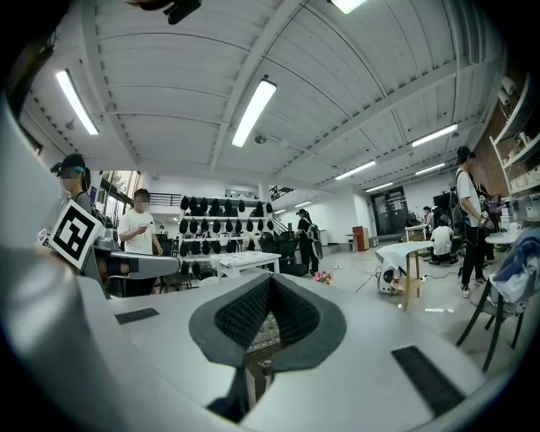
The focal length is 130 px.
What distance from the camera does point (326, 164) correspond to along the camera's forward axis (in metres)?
3.51

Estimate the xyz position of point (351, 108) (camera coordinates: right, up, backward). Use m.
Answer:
(1.366, 1.755, -1.600)

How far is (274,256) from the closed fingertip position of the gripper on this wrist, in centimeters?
140.2

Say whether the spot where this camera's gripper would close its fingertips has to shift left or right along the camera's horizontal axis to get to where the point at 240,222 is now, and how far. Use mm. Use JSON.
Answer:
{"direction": "left", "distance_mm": 650}

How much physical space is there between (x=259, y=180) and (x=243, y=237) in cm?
188.7

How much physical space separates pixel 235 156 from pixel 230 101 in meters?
1.65

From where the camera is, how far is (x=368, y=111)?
151.1 cm

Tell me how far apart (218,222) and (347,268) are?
316.7 centimetres

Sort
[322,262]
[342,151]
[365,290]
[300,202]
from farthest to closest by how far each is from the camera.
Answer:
1. [300,202]
2. [322,262]
3. [342,151]
4. [365,290]

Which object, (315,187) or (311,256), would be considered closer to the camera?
(311,256)

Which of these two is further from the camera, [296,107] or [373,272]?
[373,272]

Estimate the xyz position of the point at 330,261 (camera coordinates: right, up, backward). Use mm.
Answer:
(1842, -1563, -3610)

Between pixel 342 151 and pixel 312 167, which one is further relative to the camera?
pixel 312 167

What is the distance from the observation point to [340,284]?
1.99 m

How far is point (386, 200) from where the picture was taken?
15.666 ft

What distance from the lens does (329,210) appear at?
5.48 meters

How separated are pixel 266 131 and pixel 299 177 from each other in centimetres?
247.3

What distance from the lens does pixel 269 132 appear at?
7.439 ft

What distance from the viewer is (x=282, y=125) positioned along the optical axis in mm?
2079

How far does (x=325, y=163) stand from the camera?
345.8cm

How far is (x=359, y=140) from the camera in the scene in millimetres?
2394

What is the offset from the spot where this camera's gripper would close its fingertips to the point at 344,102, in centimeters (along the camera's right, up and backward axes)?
(119.3, 181.2, -140.3)

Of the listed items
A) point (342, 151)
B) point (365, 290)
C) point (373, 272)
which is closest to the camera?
point (365, 290)

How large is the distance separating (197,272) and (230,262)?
59.25 inches

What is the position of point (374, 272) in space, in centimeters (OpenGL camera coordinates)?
(216.3, -128.6, -209.8)

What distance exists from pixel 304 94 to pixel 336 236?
526.9cm

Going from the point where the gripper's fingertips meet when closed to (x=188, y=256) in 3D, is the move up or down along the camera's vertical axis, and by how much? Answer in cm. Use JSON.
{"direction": "down", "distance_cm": 80.3}
